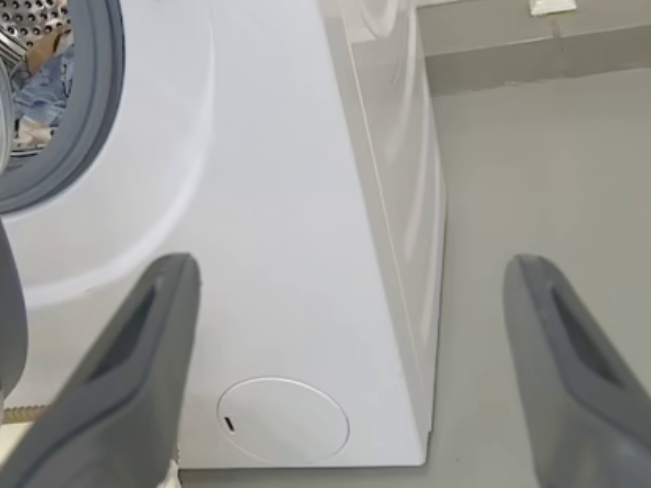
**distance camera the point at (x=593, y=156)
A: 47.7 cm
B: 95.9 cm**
B

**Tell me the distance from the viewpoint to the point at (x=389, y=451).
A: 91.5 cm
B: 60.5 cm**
B

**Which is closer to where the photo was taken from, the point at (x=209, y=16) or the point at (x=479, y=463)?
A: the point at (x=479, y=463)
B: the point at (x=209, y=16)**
B

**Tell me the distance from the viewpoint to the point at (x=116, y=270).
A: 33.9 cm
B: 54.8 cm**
B

